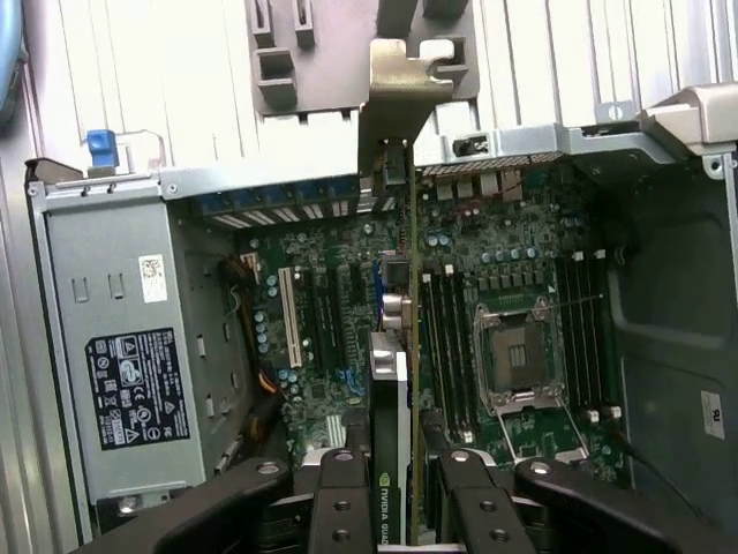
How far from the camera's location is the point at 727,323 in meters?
0.283

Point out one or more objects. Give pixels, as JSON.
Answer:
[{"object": "gpu", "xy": [412, 347]}, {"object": "silver end bracket", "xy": [398, 87]}]

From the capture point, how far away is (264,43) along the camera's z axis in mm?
397

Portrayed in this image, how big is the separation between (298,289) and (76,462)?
0.666 ft

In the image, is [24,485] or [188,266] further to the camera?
[24,485]

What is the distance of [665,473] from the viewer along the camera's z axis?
36.9 cm

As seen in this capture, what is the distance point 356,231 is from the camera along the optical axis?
0.403 metres

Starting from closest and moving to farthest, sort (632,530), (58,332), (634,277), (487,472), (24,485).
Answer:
(632,530)
(487,472)
(58,332)
(634,277)
(24,485)

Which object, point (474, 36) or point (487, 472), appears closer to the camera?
point (487, 472)

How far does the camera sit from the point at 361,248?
0.404 meters

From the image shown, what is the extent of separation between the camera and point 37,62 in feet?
1.357

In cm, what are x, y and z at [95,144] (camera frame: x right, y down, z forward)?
(-15.3, -7.7, 25.2)

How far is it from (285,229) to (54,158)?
227mm

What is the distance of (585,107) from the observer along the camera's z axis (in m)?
0.429

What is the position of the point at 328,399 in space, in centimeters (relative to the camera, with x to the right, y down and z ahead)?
(-3.5, 10.4, 40.5)

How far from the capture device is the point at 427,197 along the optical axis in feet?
1.300

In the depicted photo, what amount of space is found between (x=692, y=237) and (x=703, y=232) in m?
0.013

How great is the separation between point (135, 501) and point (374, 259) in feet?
0.819
